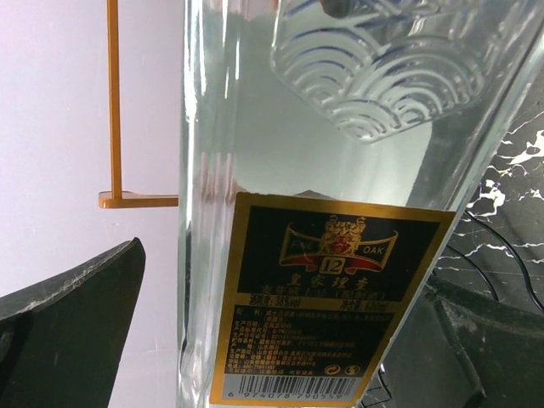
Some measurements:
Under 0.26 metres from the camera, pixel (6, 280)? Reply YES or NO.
NO

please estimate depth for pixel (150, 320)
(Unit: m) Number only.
0.586

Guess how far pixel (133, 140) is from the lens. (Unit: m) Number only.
0.603

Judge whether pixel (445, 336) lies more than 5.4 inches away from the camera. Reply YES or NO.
NO

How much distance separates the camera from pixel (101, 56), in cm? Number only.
59.4

